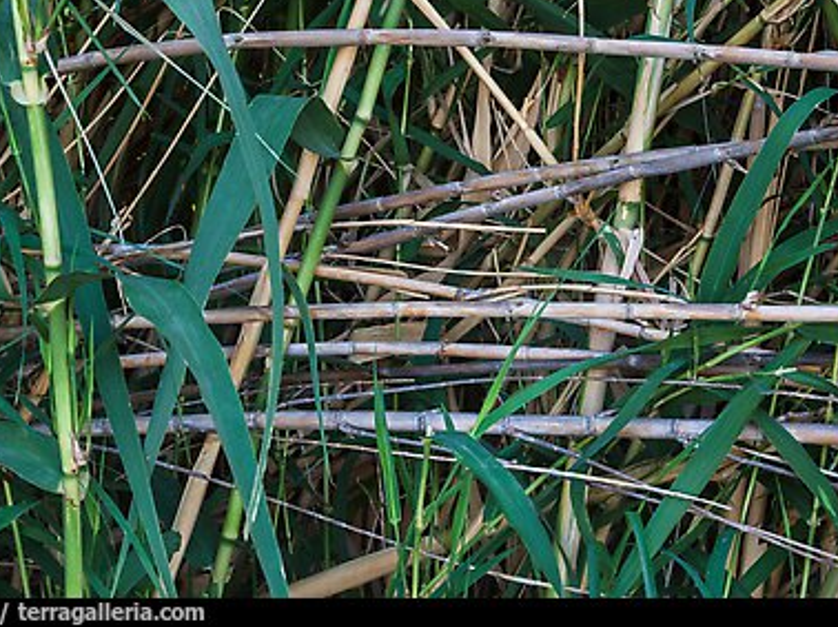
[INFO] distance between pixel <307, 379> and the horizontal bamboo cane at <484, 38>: 2 ft
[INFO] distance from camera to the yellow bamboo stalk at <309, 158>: 10 ft
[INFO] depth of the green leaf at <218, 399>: 8 ft
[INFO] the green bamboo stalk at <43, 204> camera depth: 9 ft
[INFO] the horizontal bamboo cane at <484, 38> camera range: 10 ft
